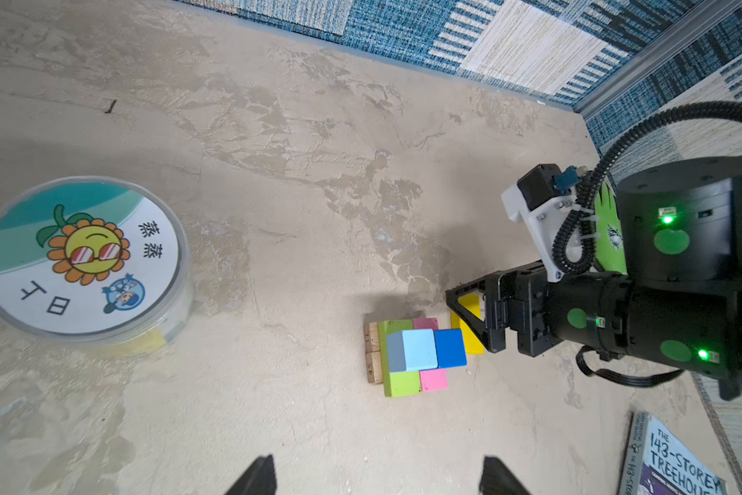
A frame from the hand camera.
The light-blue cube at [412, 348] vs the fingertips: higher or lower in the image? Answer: higher
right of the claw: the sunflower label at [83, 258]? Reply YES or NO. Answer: NO
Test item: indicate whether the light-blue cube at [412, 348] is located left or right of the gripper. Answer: right
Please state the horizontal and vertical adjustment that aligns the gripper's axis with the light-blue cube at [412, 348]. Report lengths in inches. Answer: 1.1in to the right; 3.2in down
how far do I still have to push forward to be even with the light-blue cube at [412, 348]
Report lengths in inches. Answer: ~5.3in
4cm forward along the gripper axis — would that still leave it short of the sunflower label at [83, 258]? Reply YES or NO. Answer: YES
